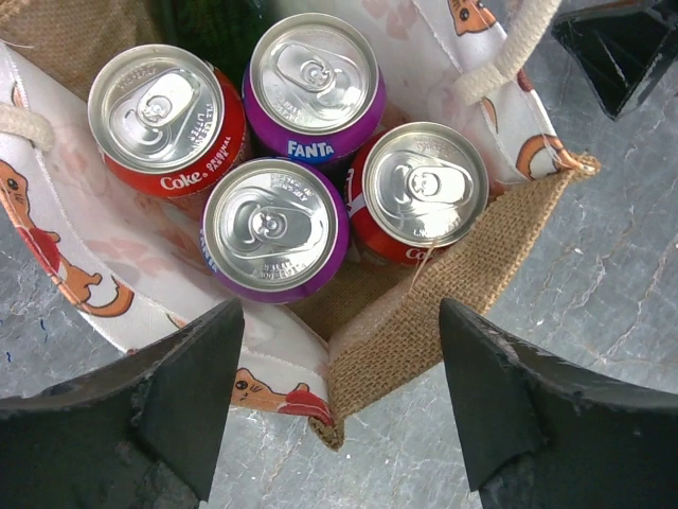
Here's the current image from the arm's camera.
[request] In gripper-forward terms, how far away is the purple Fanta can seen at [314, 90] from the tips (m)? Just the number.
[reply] 0.08
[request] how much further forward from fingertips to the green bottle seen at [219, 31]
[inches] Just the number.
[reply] 4
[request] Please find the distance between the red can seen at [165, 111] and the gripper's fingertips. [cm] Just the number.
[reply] 10
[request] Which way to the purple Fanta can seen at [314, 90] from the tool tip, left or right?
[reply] left
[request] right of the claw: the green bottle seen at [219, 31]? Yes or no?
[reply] no
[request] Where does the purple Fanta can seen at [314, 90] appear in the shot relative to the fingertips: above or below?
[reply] above
